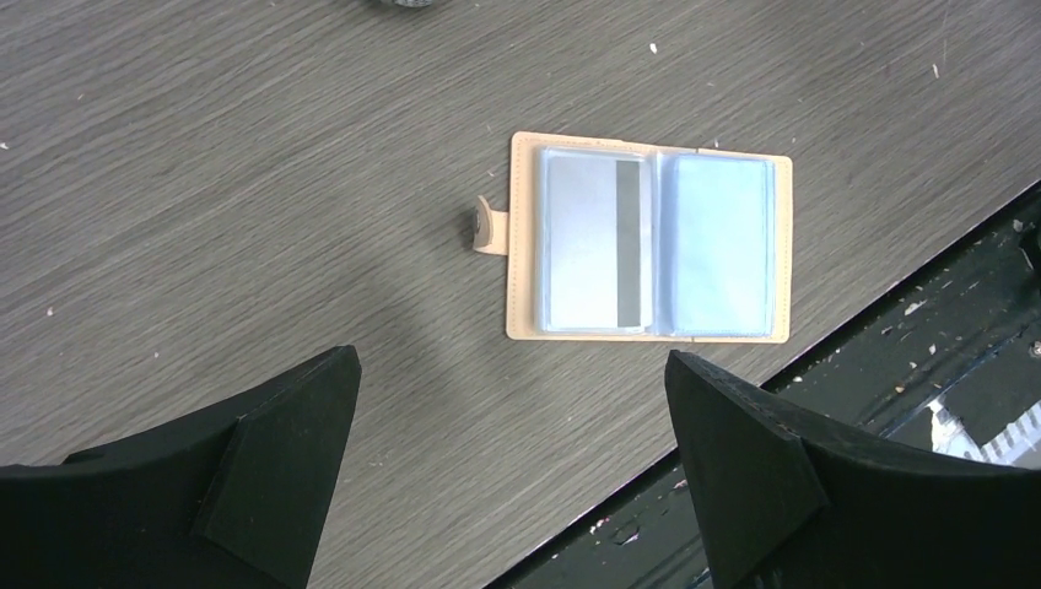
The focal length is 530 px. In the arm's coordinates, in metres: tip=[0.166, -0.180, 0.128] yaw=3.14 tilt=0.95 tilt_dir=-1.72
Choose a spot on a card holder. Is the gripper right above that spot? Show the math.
Card holder: at (641, 233)
Spot straight below the gripper: (465, 347)
Gap right in the image ≈ 0.089 m
Gap up in the image ≈ 0.058 m
Image right, in the arm's axes = (cos(yaw), sin(yaw)) = (cos(3.14), sin(3.14)) = (-1.000, 0.002)
Image up, in the arm's axes = (-sin(yaw), cos(yaw)) = (-0.002, -1.000)
Move = gap right × image right + gap up × image up = 0.089 × (-1.000, 0.002) + 0.058 × (-0.002, -1.000) = (-0.089, -0.058) m
New position = tip + move = (0.166, -0.180) + (-0.089, -0.058) = (0.077, -0.238) m
Length of the move = √((-0.089)² + (-0.058)²) = 0.106 m
Lined up (within 0.02 m)? 0.106 ≥ 0.02, so no
